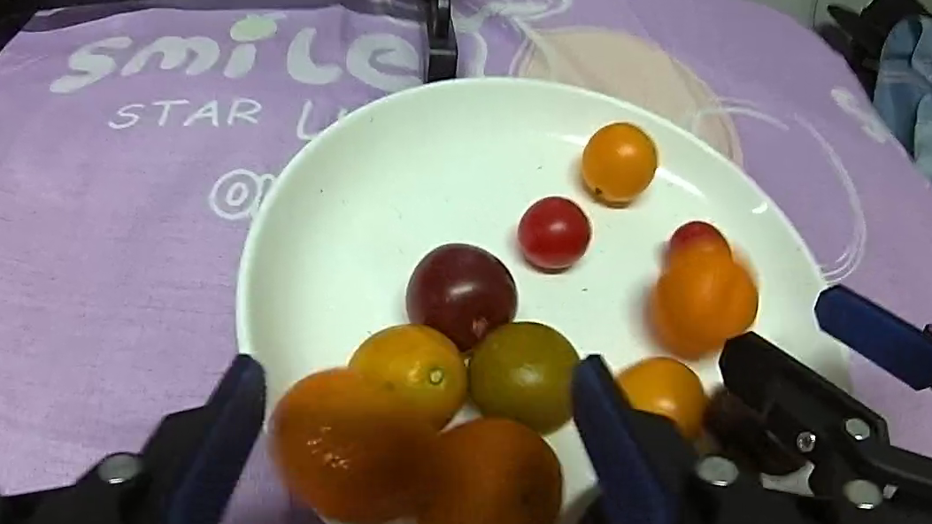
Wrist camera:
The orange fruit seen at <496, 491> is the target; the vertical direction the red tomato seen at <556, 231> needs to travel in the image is down.
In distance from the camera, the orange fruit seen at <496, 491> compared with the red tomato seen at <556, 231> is closer.
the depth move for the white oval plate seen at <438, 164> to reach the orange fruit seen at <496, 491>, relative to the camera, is closer
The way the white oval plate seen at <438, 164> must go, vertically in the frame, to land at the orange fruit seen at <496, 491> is down.
